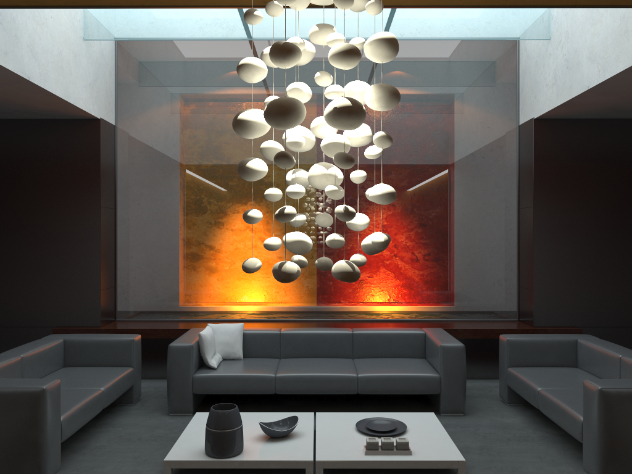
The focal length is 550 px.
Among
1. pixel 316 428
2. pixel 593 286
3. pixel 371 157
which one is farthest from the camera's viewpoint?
pixel 593 286

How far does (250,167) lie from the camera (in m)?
2.12

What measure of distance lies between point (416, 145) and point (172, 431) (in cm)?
428

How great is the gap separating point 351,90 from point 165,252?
16.0 ft

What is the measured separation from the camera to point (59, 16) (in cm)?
532

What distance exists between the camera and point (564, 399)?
422cm

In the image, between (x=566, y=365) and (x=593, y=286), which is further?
(x=593, y=286)

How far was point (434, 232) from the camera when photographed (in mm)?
6766

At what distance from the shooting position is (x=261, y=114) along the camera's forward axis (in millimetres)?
2123

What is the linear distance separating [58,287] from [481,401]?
481 centimetres

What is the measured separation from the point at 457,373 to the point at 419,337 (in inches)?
29.4

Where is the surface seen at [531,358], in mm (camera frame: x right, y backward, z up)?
(2079, -5291, -1172)

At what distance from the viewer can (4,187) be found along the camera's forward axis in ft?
20.7

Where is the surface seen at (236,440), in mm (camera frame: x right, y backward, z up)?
(-538, -3714, -1384)

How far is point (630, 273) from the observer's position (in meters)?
6.28

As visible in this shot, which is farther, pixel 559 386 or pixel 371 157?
pixel 559 386

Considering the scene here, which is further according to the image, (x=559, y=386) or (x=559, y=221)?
(x=559, y=221)

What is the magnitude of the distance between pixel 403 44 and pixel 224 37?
7.45ft

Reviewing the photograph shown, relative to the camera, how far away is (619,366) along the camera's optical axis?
456 cm

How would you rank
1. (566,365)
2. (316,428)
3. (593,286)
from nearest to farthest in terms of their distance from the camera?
(316,428) → (566,365) → (593,286)

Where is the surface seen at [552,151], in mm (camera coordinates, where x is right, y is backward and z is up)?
(2711, -6284, 981)

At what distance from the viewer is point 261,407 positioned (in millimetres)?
5257

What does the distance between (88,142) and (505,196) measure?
5.01m
